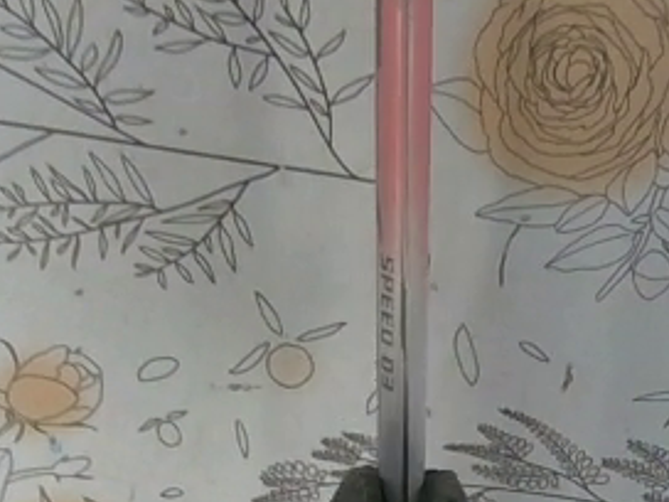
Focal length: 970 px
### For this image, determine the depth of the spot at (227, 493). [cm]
19.7 centimeters

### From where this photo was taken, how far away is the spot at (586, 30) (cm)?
17.5 centimeters

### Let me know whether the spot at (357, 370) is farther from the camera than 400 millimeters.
no

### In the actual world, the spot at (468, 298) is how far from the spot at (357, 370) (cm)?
2.6 centimeters

